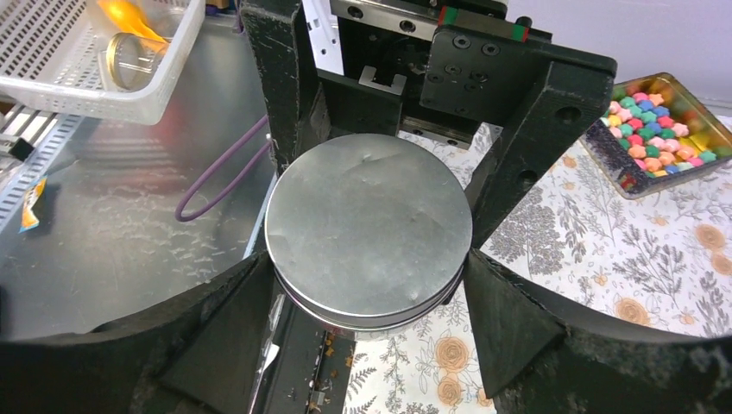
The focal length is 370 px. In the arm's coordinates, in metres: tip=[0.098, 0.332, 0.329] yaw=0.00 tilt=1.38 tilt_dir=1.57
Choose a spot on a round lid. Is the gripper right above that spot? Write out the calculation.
Round lid: at (369, 220)
Going straight down, the gripper lands at: (367, 257)
Offset right in the image ~ 0.001 m
Offset up in the image ~ 0.011 m
Image right, in the arm's axes = (cos(yaw), sin(yaw)) = (cos(0.00), sin(0.00)) = (1.000, 0.000)
Image up, in the arm's axes = (-sin(yaw), cos(yaw)) = (0.000, 1.000)
Move = offset right * image right + offset up * image up = 0.001 * (1.000, 0.000) + 0.011 * (0.000, 1.000) = (0.001, 0.011) m
New position = tip + move = (0.098, 0.332) + (0.001, 0.011) = (0.099, 0.343) m
Length of the move = sqrt(0.001**2 + 0.011**2) = 0.011 m
Lined up (within 0.02 m)? 0.011 < 0.02, so yes
